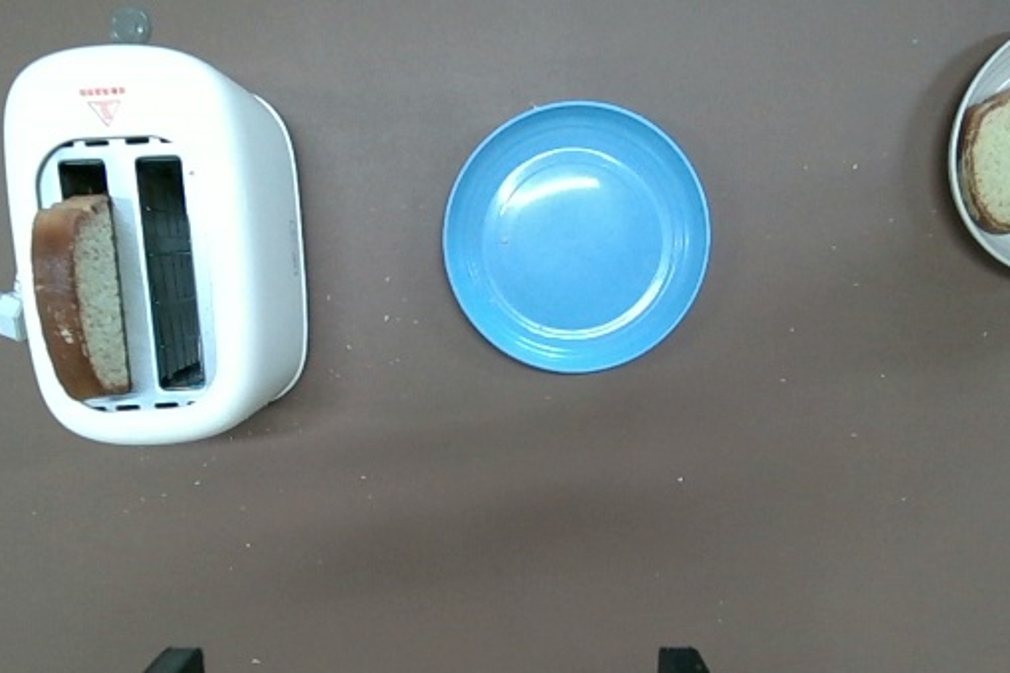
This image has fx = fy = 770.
For the blue plate, the width is 20 centimetres.
Between the toaster and the blue plate, the one closer to the camera is the toaster.
The toaster at (139, 126) and the slice at (72, 235) sit about 8 centimetres from each other.
The image puts the slice at (72, 235) at a depth of 37 centimetres.
End to end, the slice at (72, 235) spans about 10 centimetres.
